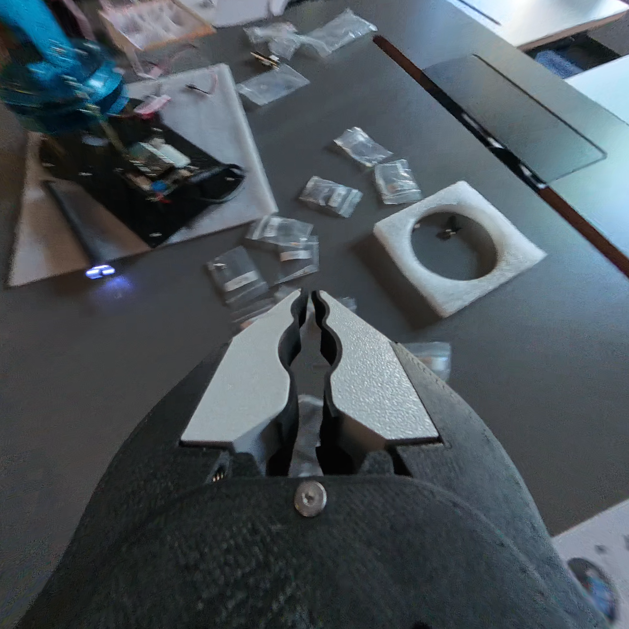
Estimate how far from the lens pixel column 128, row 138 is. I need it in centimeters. 33.8 centimeters
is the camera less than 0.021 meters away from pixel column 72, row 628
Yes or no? no
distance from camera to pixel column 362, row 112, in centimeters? 36.0 centimeters
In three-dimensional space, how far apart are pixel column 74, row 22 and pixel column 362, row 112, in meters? 0.317 meters
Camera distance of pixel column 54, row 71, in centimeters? 26.7 centimeters
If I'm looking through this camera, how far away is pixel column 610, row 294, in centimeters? 24.8 centimeters
